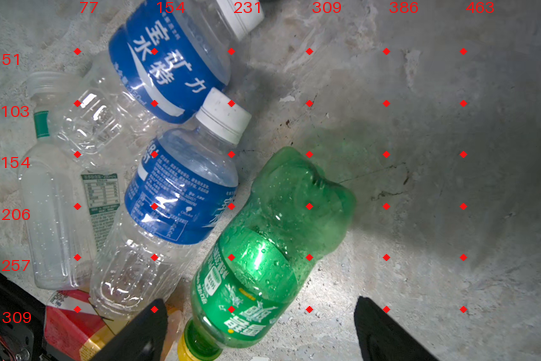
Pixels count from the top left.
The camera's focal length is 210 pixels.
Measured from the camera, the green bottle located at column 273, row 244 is 4 in away.
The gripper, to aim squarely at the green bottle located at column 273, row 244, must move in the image up.
